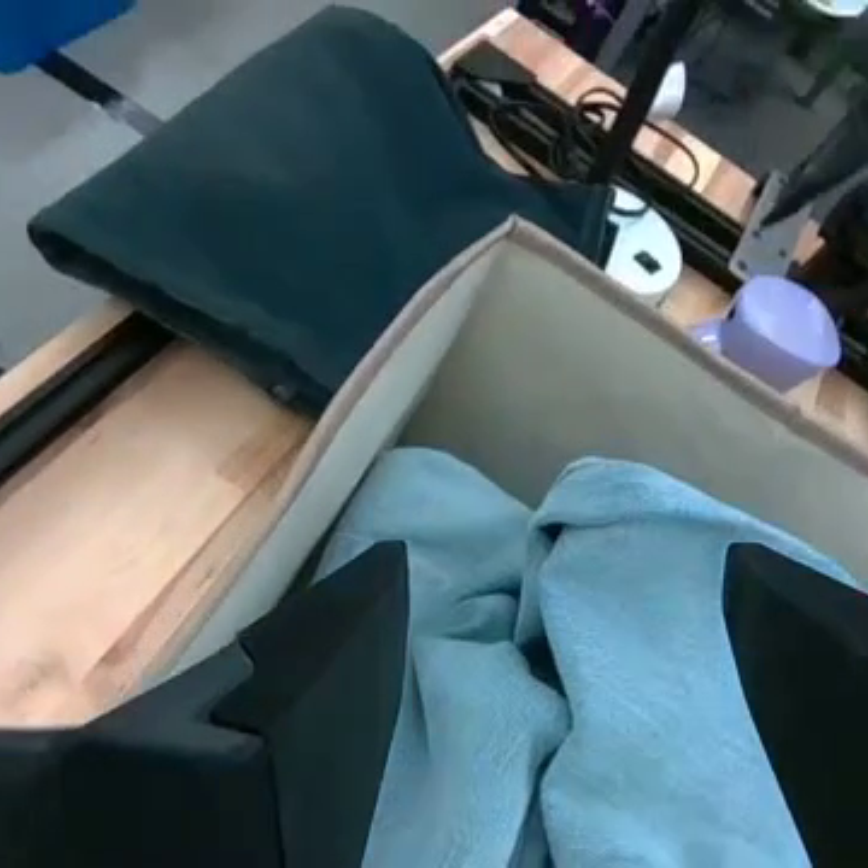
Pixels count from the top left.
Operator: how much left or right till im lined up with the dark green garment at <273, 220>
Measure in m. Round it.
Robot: left 0.14
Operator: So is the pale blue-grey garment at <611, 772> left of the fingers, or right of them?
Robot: right
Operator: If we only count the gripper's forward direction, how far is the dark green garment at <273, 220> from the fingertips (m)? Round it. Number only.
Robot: 0.38
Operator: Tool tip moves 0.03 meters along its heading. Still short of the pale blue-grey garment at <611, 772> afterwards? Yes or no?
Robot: Yes
